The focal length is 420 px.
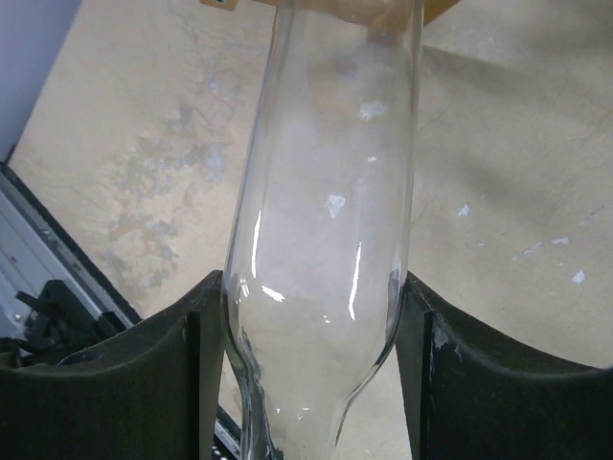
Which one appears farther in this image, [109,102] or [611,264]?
[109,102]

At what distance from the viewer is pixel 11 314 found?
16.97 inches

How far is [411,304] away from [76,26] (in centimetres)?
45.7

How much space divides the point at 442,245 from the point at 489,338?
6.98 inches

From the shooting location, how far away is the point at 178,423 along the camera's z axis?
0.084 m

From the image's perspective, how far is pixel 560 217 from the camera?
22.9cm

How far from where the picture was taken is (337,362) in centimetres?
12.4

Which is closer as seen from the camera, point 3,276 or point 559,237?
point 559,237

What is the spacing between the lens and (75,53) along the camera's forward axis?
0.416 meters

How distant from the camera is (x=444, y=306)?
10.7cm

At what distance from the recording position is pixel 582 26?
0.228m

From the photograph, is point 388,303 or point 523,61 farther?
point 523,61

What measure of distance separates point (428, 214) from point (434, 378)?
0.183m

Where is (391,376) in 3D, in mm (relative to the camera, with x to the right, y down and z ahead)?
(55, 95, 266)

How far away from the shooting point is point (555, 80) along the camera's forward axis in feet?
0.764

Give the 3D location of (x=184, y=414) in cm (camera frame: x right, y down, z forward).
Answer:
(-2.6, 3.9, 8.8)

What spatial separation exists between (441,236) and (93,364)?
22.3 centimetres

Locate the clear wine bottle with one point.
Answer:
(325, 192)
